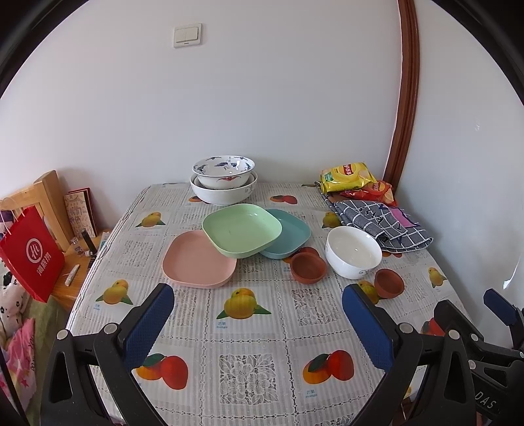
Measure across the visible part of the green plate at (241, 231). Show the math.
Actual span ≈ 13.8 cm
Edge pixels: (212, 242), (273, 216)
Span in the image = √((273 − 212)² + (242 − 216)²) = 66 px
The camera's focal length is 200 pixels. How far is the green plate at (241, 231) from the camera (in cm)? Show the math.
Distance = focal length × actual span ÷ span in the image = 200 × 13.8 ÷ 66 = 41.8 cm
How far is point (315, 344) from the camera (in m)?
0.266
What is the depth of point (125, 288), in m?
0.315
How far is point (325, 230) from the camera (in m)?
0.498
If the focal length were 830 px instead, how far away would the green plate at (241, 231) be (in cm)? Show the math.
Distance = focal length × actual span ÷ span in the image = 830 × 13.8 ÷ 66 = 173.5 cm
